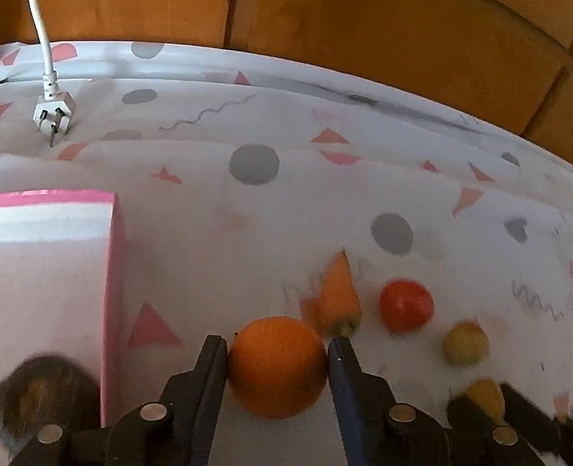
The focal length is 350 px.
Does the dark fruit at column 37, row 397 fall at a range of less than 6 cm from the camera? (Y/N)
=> N
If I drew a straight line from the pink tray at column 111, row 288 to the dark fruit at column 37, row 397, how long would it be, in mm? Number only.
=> 53
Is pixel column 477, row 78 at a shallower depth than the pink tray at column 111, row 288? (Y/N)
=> N
